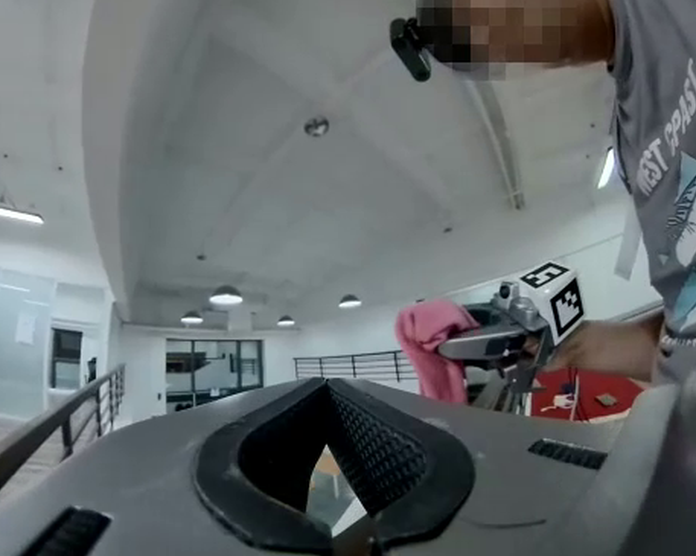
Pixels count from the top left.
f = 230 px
(1) how far away is the point at column 482, row 175 from the camera in this shot
(in cm)
Solution: 342 centimetres.
(2) From the camera, how far is the point at column 390, row 281 in cm?
Solution: 622 centimetres.
(3) The point at column 128, row 328 is how far from the camera in cm?
Solution: 489 centimetres.
(4) Which one is more in the foreground, the point at column 180, row 373 or the point at column 226, row 335?
Solution: The point at column 180, row 373.
(5) What's the z-distance of the point at column 256, row 338 from the camera in cm?
Solution: 840 centimetres.
(6) Could you estimate how far the point at column 267, row 380 is from the camera in cm?
Solution: 804 centimetres.
